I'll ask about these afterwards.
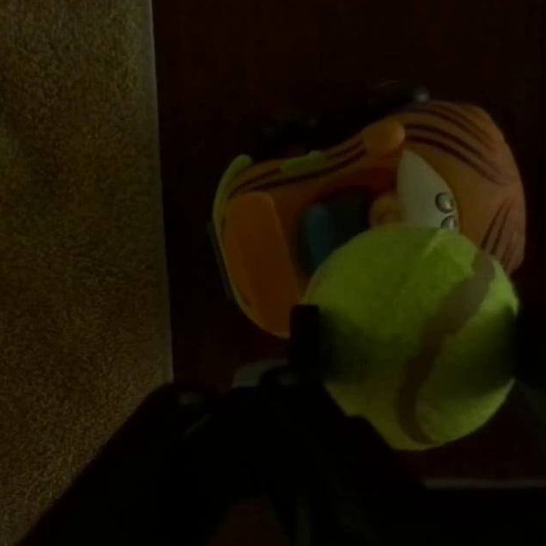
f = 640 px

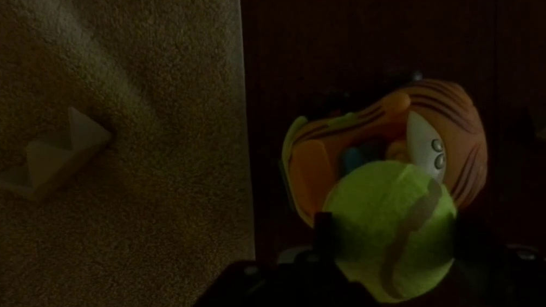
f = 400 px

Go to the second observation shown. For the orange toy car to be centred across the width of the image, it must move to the left.
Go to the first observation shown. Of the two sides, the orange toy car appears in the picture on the right.
